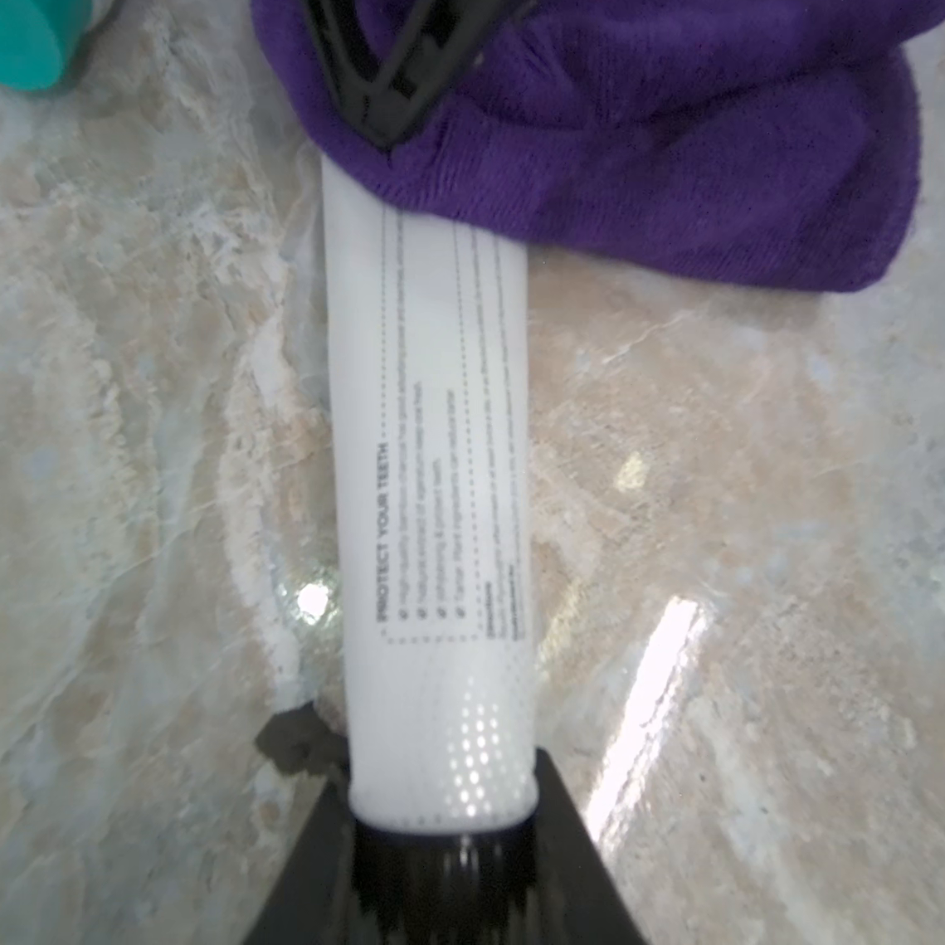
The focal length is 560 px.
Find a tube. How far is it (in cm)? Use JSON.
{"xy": [426, 279], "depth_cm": 11.0}
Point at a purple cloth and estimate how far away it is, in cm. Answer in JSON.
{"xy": [685, 124], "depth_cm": 11.9}
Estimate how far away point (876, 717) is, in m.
0.109
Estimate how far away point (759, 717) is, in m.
0.107
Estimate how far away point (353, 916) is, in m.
0.076
